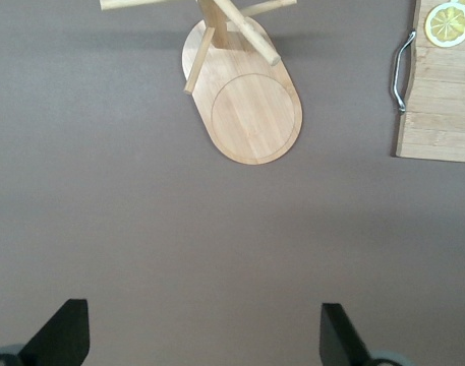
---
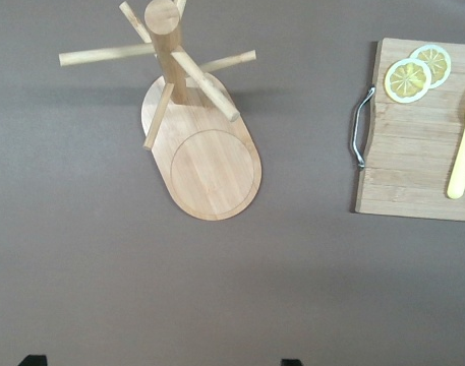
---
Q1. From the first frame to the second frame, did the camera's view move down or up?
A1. up

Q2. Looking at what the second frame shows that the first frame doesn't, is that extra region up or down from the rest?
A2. up

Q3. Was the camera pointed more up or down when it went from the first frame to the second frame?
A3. up

